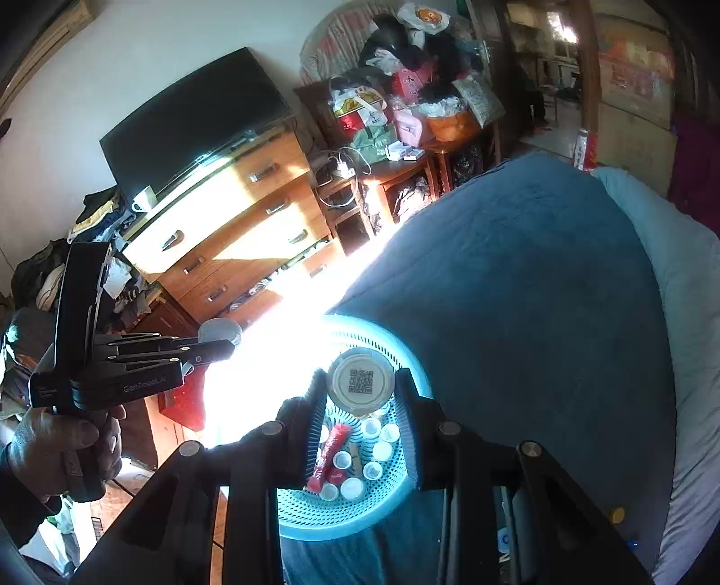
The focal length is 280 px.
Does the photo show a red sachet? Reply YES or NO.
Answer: YES
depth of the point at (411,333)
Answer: The depth is 538 millimetres.
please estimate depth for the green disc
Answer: I don't see the green disc anywhere in the frame.
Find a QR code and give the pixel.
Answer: (361,379)
